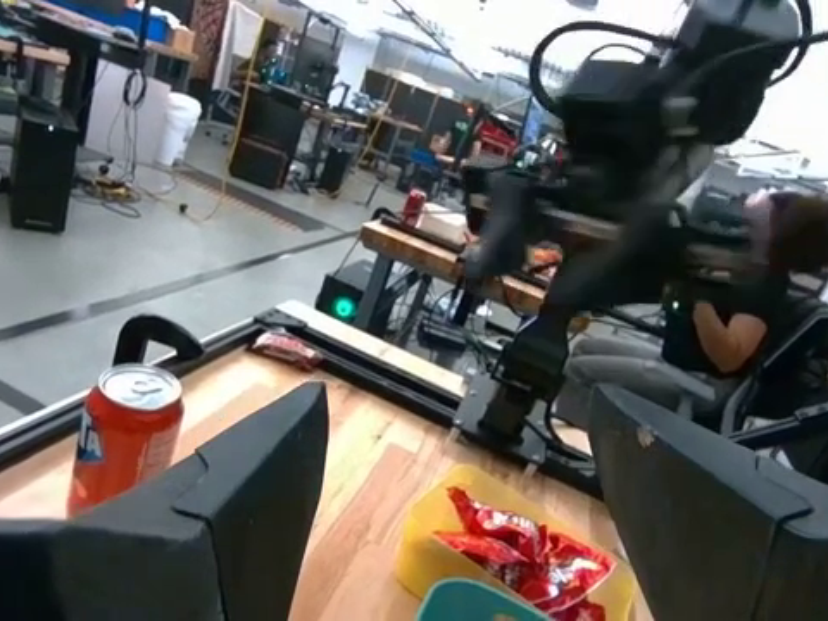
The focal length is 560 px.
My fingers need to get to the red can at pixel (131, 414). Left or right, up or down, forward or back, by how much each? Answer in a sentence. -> Move 7.9 inches left, 5.4 inches down and 9.2 inches forward.
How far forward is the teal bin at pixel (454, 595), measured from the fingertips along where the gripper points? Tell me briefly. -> Roughly 7.9 inches ahead of the tips.
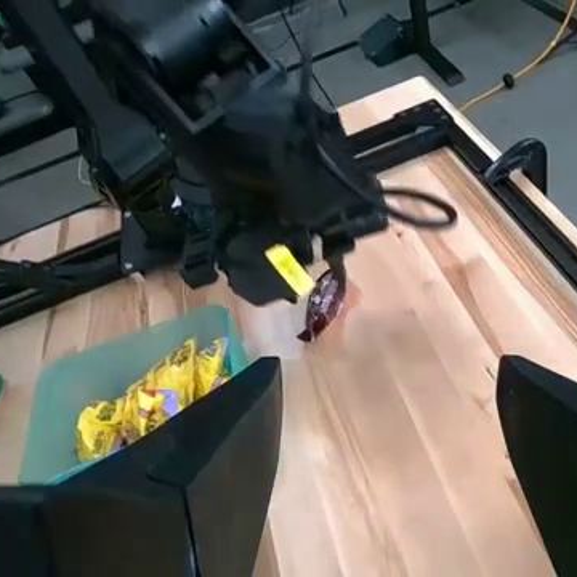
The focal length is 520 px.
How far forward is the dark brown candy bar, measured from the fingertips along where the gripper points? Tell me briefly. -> Roughly 14.8 inches ahead of the tips.
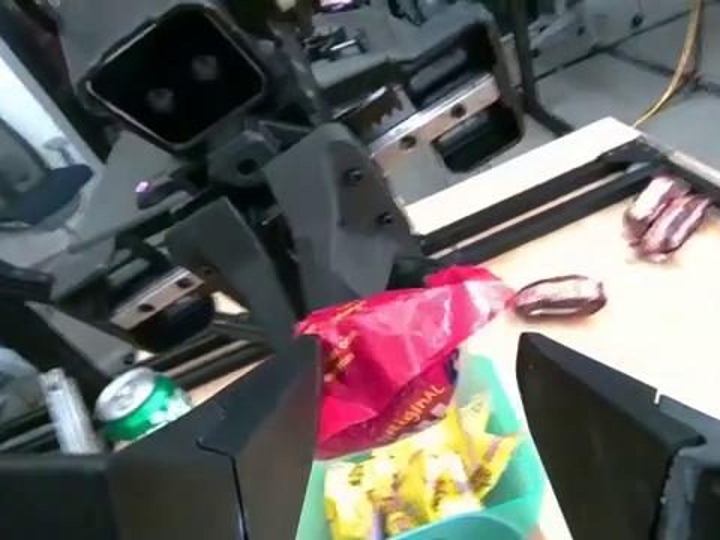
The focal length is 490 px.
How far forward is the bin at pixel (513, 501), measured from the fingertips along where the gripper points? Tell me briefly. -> Roughly 6.3 inches ahead of the tips.
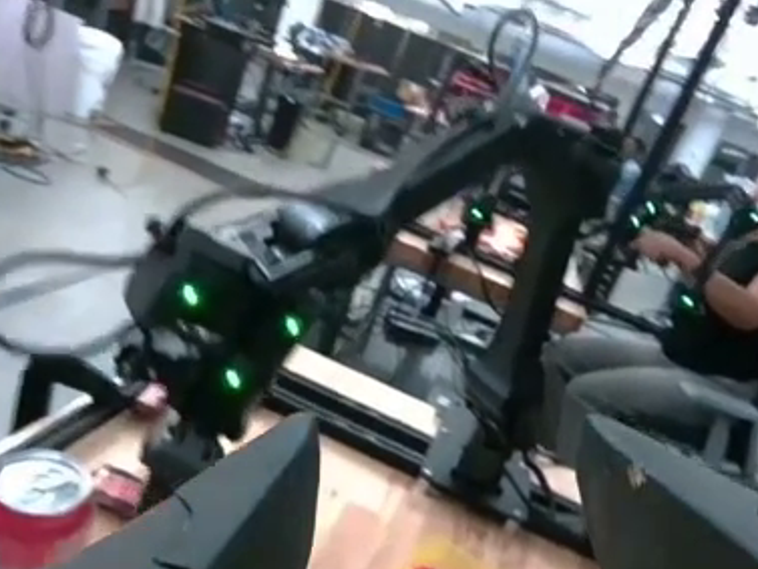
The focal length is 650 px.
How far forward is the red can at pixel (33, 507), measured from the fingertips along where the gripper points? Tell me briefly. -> Roughly 8.3 inches ahead of the tips.
